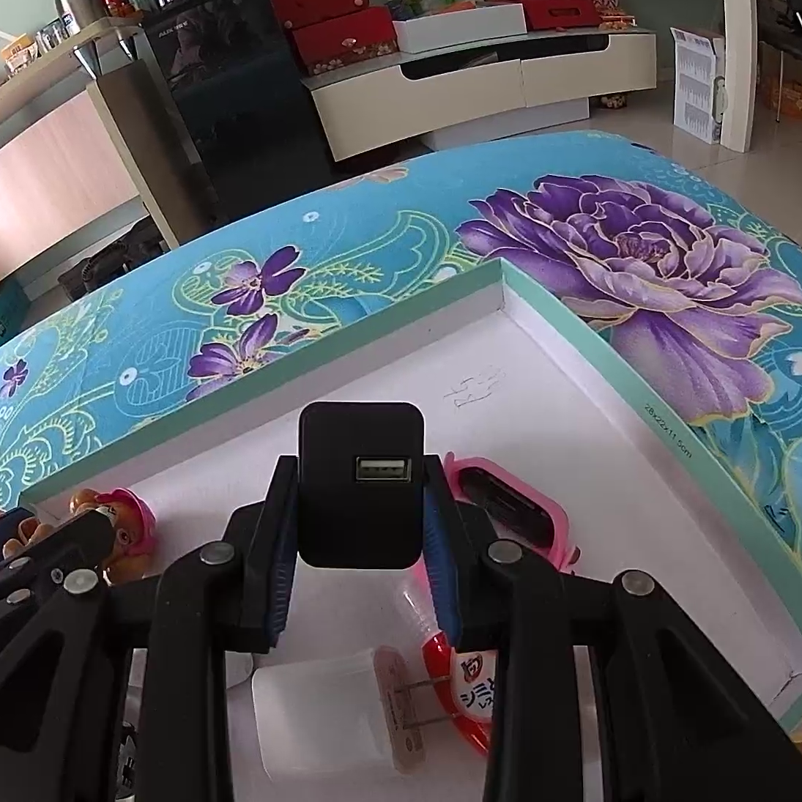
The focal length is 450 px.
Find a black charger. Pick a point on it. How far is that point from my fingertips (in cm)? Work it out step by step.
Where the fingertips would meet: pixel (357, 477), depth ≈ 12.9 cm
Black charger: pixel (362, 453), depth ≈ 11.0 cm
Forward = object depth - fingertip depth = 11.0 - 12.9 = -1.9 cm
Right of the fingertips ≈ 0.1 cm
Down from the fingertips ≈ -1.2 cm
Total distance = √(forward² + right² + down²) = √((-1.9)² + 0.1² + (-1.2)²) = 2.2 cm
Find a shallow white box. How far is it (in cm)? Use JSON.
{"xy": [443, 30], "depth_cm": 103.6}
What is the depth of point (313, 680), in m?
0.106
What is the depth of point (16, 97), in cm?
74.7
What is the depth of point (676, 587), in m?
0.110
